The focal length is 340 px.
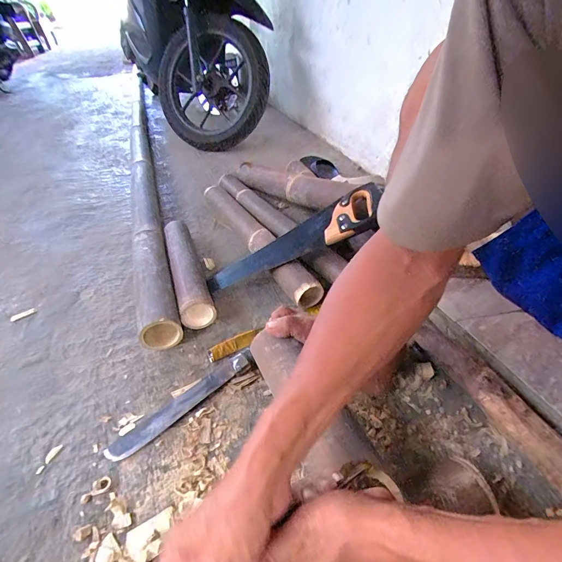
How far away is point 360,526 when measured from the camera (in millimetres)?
254

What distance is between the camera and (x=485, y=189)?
0.252 m

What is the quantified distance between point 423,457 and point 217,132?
1337mm

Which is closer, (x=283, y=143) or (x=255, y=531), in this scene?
(x=255, y=531)

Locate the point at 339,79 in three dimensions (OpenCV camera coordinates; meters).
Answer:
(0.202, -0.693, 1.178)

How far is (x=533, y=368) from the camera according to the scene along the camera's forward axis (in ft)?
1.743

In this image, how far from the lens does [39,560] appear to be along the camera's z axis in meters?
0.406

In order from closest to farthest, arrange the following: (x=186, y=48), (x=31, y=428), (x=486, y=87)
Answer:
(x=486, y=87) < (x=31, y=428) < (x=186, y=48)

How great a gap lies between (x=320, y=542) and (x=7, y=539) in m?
0.421

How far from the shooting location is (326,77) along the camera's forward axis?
126.7cm

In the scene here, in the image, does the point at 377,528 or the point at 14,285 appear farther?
the point at 14,285

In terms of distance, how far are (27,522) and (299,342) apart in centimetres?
41.6

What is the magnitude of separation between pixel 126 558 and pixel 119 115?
1872 mm

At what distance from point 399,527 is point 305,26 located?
1583mm

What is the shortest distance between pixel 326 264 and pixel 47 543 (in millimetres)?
612

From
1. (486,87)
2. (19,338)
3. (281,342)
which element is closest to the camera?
(486,87)

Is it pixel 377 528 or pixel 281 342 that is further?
pixel 281 342

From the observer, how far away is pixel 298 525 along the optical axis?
266 millimetres

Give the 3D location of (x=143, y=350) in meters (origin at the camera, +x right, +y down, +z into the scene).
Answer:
(-0.255, 0.129, 0.634)

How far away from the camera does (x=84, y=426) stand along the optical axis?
1.748ft

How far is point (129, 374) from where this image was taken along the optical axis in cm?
60.1

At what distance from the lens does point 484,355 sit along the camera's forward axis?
0.564m

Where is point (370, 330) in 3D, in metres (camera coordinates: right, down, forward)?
(0.077, 0.043, 0.294)
